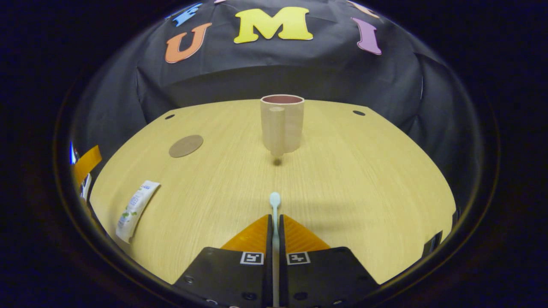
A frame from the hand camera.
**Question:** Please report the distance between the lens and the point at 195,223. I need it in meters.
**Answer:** Approx. 0.154 meters

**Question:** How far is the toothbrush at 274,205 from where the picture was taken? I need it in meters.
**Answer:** Approx. 0.167 meters

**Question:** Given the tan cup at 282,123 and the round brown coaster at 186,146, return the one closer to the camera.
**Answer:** The tan cup

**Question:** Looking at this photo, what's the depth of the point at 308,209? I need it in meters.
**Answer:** Approx. 0.169 meters

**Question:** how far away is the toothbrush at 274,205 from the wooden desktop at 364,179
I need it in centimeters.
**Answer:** Approx. 15.7 centimeters

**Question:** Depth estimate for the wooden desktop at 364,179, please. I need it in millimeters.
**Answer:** Approx. 201 millimeters

